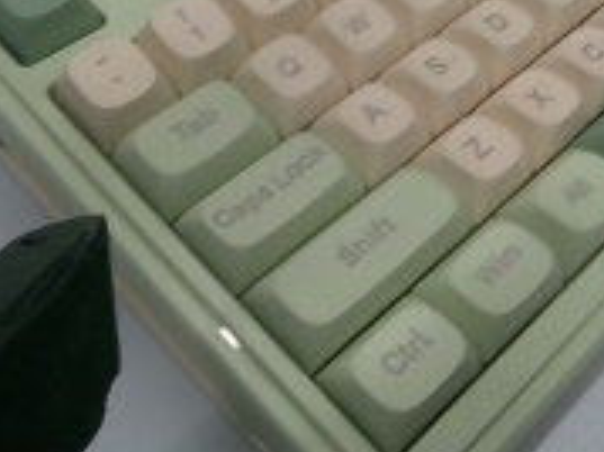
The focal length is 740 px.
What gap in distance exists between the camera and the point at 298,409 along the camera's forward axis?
0.390ft

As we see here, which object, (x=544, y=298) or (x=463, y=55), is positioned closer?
(x=544, y=298)

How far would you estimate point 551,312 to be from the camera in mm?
127

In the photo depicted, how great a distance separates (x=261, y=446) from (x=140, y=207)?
0.158 ft

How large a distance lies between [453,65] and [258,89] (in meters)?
0.040

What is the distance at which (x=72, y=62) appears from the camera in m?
0.138

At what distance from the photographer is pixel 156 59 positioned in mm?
146

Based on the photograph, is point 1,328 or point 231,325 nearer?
point 1,328

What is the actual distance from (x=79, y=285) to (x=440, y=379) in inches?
2.30

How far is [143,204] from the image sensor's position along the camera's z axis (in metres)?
0.134

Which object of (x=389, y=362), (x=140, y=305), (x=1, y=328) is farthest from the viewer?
(x=140, y=305)

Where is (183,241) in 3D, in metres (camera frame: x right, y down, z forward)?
(-0.021, 0.003, 0.132)

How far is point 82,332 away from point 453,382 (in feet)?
0.196

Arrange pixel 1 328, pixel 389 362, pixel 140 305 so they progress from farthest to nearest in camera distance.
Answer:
pixel 140 305 > pixel 389 362 > pixel 1 328

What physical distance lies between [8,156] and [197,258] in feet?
0.201

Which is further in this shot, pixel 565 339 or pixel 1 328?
pixel 565 339

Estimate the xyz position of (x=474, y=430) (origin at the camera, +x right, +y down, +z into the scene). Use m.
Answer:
(0.028, 0.033, 0.117)

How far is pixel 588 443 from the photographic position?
0.138 metres

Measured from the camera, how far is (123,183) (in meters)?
0.136

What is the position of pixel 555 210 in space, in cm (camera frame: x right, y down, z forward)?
(4.6, -0.3, 13.2)

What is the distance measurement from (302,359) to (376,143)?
0.141 feet

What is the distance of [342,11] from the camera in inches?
6.04

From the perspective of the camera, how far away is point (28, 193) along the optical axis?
0.541 feet
